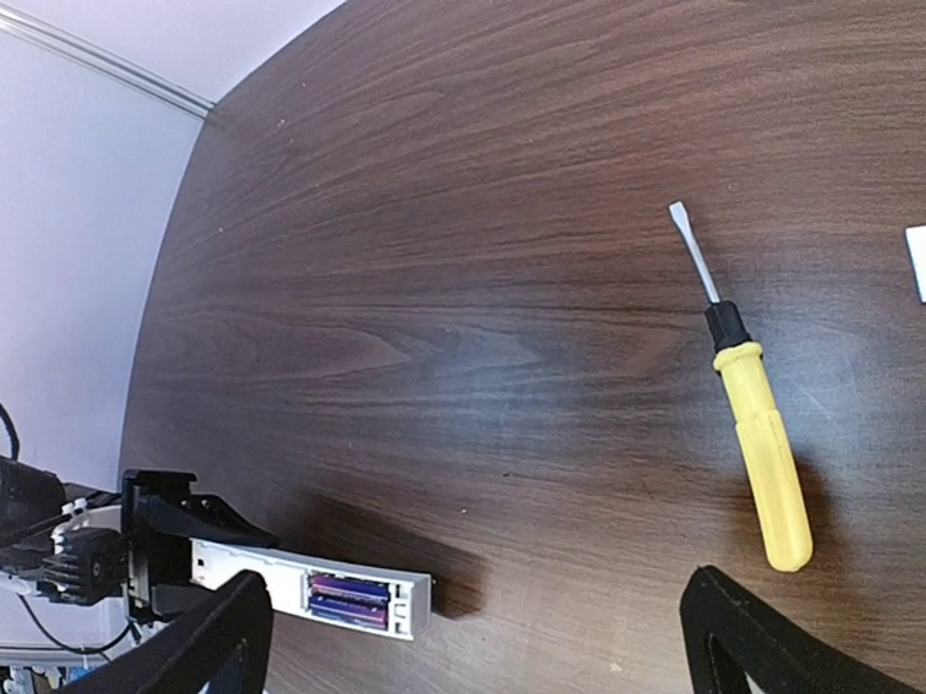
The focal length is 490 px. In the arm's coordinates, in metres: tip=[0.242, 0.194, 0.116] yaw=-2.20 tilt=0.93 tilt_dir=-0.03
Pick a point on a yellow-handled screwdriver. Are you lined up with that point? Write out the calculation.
Yellow-handled screwdriver: pixel (738, 362)
Spot straight below the gripper: (644, 546)
Error right in the image ≈ 0.047 m
Error up in the image ≈ 0.064 m
Image right, in the arm's axes = (cos(yaw), sin(yaw)) = (cos(-2.20), sin(-2.20)) = (-0.589, -0.808)
Image up, in the arm's axes = (-sin(yaw), cos(yaw)) = (0.808, -0.589)
Move = error right · image right + error up · image up = 0.047 · (-0.589, -0.808) + 0.064 · (0.808, -0.589) = (0.024, -0.076) m
Goal = tip + move = (0.242, 0.194) + (0.024, -0.076) = (0.266, 0.118) m
Distance to move = √(0.024² + (-0.076)²) = 0.080 m
Lined up (within 0.02 m)? 0.080 ≥ 0.02, so no
